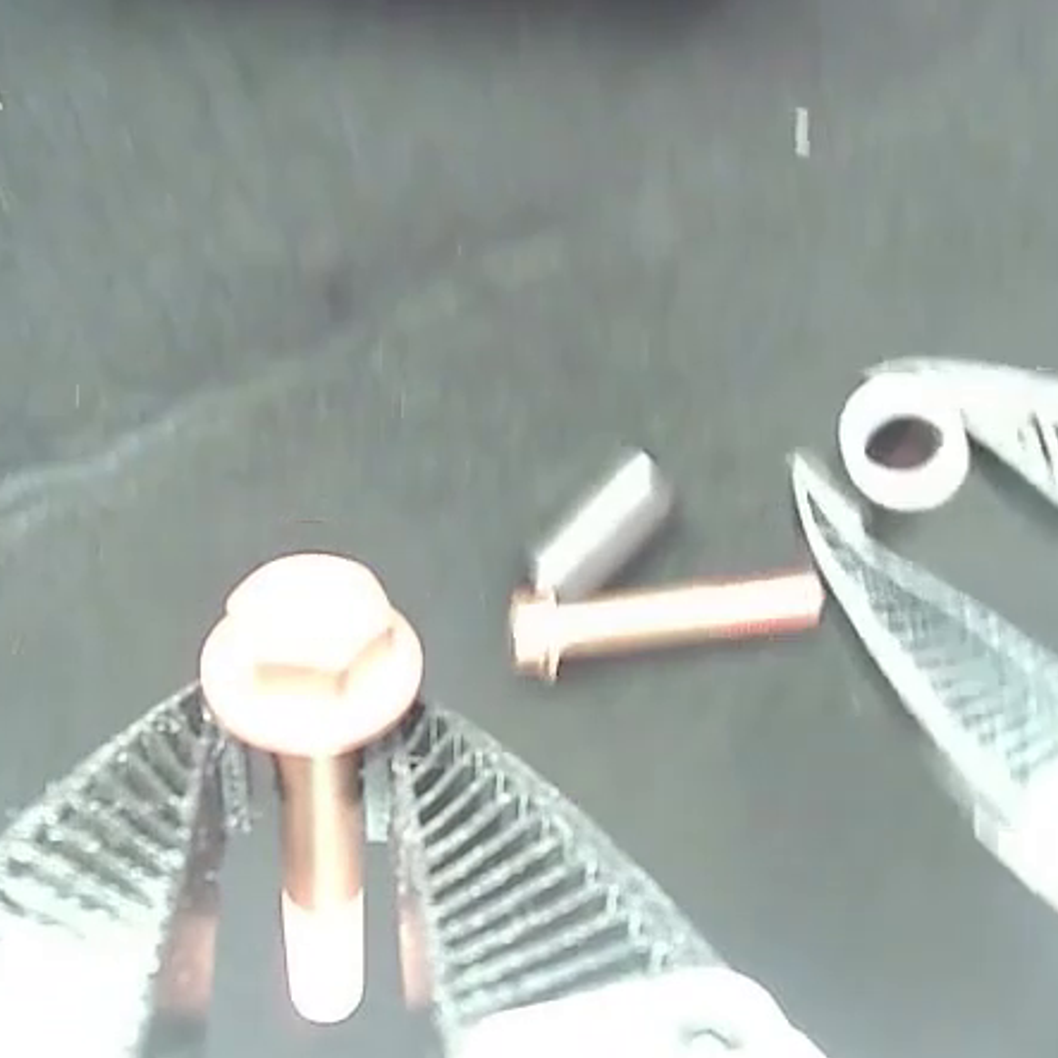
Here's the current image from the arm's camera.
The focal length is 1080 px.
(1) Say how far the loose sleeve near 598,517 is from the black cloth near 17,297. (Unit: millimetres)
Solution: 154
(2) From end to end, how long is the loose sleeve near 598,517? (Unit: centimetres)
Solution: 4.1
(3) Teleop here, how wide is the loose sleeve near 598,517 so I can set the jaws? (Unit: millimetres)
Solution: 19
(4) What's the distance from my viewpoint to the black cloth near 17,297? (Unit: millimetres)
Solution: 271
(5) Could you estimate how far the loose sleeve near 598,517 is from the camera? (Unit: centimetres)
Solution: 26.2
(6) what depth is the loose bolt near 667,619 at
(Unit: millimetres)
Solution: 263
